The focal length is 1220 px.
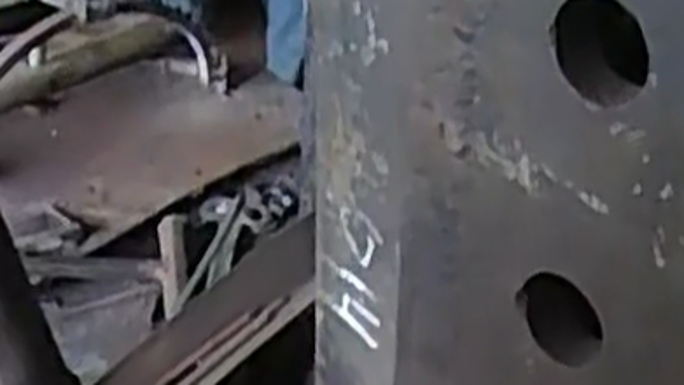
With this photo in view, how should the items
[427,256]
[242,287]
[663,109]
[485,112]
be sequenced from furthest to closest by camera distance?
[242,287], [427,256], [485,112], [663,109]

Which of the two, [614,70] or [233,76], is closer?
[614,70]

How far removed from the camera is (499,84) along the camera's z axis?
353 millimetres

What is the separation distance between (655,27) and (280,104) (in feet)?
2.534

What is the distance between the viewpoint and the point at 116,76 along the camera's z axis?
3.525ft

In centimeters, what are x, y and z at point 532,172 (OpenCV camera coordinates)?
(5.6, -0.6, 35.6)

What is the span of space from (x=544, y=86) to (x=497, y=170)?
4.0 centimetres

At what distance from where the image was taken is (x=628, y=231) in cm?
33.4

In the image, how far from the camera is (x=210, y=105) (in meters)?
1.044

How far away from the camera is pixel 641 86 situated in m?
0.316

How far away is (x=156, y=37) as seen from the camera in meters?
1.033

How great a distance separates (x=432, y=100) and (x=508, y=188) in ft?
0.123

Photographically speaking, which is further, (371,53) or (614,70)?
(371,53)

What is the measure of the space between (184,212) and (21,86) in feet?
0.619

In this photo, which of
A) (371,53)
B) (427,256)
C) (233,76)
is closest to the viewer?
(427,256)

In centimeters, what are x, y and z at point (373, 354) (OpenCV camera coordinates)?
(1.6, 8.0, 61.8)

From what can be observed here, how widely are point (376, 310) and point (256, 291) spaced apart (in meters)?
0.204

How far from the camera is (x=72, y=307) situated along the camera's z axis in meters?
0.872

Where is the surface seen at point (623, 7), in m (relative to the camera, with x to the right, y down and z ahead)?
(0.071, -0.047, 0.305)

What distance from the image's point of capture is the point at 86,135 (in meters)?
1.018

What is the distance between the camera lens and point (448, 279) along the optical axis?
40.6 cm

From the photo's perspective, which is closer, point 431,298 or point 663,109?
point 663,109
